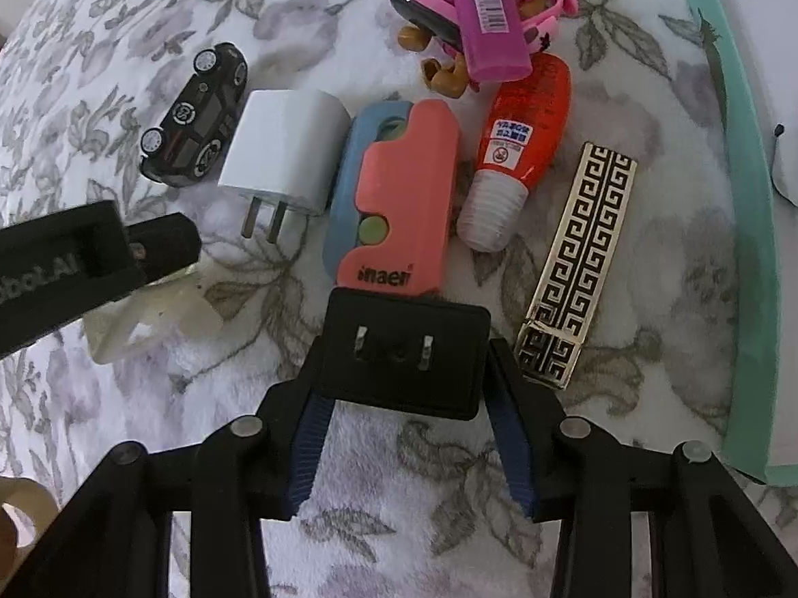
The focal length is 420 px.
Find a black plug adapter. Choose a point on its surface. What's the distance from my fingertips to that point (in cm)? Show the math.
Where the fingertips would meet: at (409, 352), depth: about 12.9 cm
Black plug adapter: at (409, 354), depth: about 8.9 cm
Forward = object depth - fingertip depth = 8.9 - 12.9 = -4.0 cm
Right of the fingertips: about 0.0 cm
Down from the fingertips: about -1.1 cm
Distance = sqrt(forward^2 + right^2 + down^2) = sqrt((-4.0)^2 + 0.0^2 + (-1.1)^2) = 4.1 cm
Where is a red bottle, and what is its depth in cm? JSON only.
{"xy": [525, 139], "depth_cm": 13.2}
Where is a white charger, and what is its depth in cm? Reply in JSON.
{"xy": [286, 153], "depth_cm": 14.4}
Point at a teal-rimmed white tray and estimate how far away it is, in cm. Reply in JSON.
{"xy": [747, 194], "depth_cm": 11.1}
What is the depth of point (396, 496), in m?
0.128
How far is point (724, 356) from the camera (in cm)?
11.3
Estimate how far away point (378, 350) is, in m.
0.090
